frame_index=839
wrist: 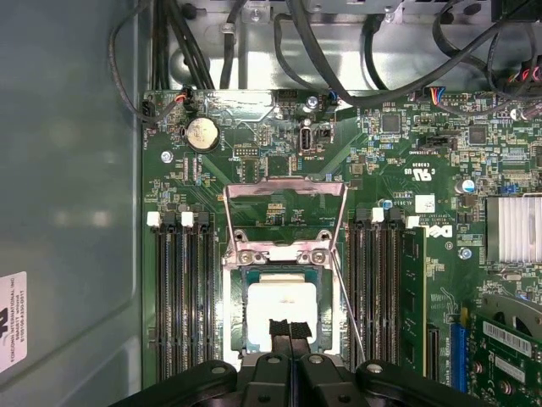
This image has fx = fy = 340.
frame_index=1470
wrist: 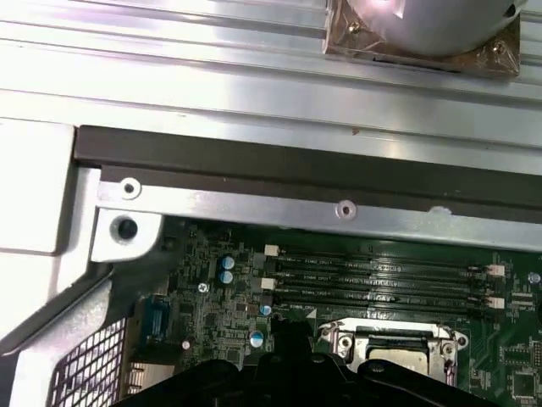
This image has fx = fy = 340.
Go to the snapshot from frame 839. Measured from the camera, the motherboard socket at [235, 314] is 219 millimetres away.
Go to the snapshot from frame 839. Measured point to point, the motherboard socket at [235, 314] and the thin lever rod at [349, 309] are 75 millimetres apart.
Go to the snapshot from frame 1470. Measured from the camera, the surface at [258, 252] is 227 millimetres away.
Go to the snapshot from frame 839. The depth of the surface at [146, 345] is 218 millimetres.
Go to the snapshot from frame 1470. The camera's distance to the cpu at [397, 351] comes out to 218 millimetres.
